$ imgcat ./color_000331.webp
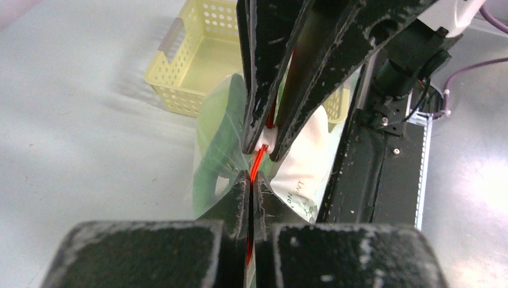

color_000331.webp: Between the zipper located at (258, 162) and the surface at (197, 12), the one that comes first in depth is the zipper located at (258, 162).
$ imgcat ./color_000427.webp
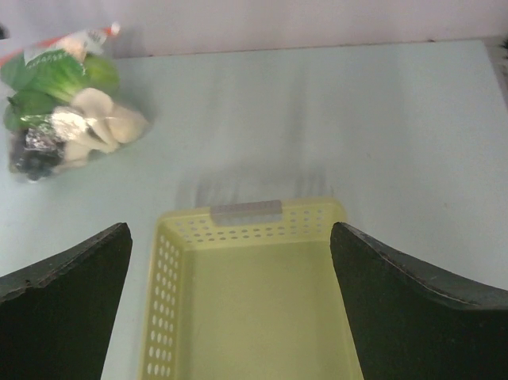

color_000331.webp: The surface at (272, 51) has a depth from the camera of 88 mm.
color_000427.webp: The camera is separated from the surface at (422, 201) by 449 mm.
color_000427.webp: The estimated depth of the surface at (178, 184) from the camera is 508 mm.
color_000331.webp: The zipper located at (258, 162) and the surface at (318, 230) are 93 mm apart.
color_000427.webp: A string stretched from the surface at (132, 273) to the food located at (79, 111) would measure 265 mm.
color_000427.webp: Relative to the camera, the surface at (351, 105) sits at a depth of 548 mm.
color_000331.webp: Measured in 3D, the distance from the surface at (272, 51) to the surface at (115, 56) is 521 mm.
